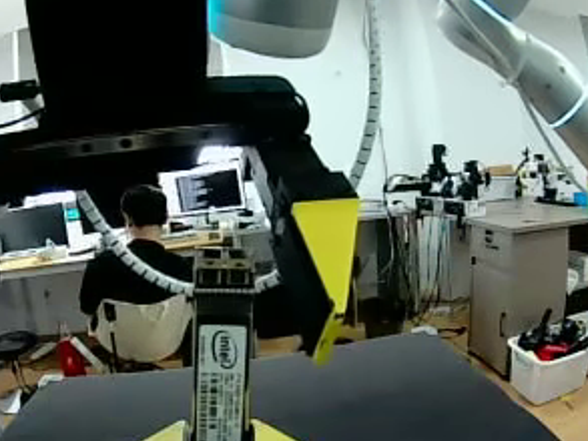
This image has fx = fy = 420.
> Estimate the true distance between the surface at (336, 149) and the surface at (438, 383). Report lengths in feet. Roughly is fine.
8 feet
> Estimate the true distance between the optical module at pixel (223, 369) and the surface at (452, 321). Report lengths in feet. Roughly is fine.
9 feet
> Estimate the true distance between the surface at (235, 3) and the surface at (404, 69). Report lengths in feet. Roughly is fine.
10 feet
